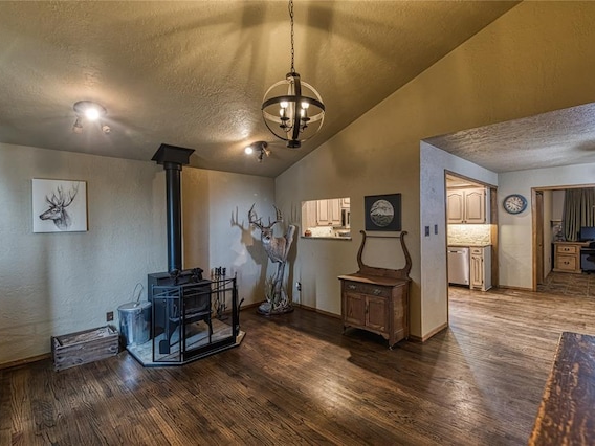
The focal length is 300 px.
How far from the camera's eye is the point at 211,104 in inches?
129

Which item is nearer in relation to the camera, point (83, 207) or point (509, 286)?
point (83, 207)

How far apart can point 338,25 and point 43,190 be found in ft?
11.7

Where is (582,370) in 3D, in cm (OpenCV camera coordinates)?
(115, 59, 116)

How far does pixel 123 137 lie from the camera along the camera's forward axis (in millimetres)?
3523

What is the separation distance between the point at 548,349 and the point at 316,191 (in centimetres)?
355

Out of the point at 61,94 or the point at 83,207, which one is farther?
the point at 83,207

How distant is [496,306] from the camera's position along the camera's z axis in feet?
16.1

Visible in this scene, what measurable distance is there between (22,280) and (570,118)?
5.85 meters

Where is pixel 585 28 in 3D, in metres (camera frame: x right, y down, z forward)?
(2.37, -1.60, 2.36)

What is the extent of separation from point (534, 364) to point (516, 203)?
4.16 m

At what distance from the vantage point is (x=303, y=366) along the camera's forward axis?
310cm

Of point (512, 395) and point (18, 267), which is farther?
point (18, 267)

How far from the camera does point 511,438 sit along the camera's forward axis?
1.97 meters

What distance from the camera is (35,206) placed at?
3422 millimetres

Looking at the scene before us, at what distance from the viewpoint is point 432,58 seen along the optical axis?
3.21 m

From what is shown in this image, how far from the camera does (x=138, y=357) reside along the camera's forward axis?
11.1 feet

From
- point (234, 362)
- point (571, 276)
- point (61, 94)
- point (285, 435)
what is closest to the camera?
point (285, 435)

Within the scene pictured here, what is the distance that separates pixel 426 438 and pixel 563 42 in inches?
132

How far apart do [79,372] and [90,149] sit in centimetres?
246

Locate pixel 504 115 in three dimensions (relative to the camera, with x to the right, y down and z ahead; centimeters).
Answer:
(204, -106, 285)

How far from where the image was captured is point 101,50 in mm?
2382

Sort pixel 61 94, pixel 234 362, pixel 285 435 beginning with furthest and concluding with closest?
pixel 234 362, pixel 61 94, pixel 285 435
